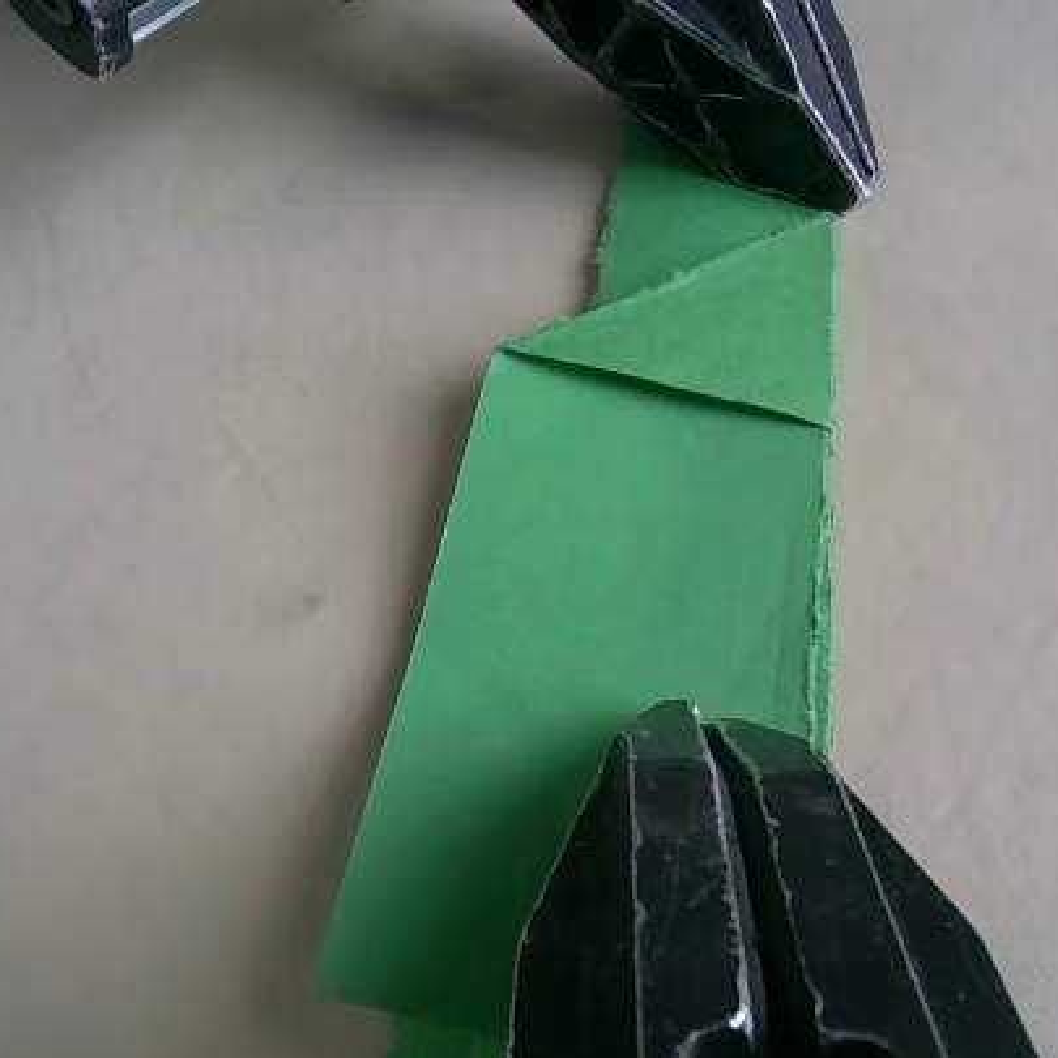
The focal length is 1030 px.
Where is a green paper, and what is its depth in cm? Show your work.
Pixel: (633, 547)
Edges: (431, 583), (825, 695)
Span in pixels = √((825 − 431)² + (695 − 583)²) = 410 px
Actual span ≈ 4.3 cm
Distance = focal length × actual span ÷ span in pixels = 1030 × 4.3 ÷ 410 = 10.8 cm
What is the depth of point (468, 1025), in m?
0.090
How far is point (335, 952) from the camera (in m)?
0.094
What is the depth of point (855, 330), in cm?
13.6
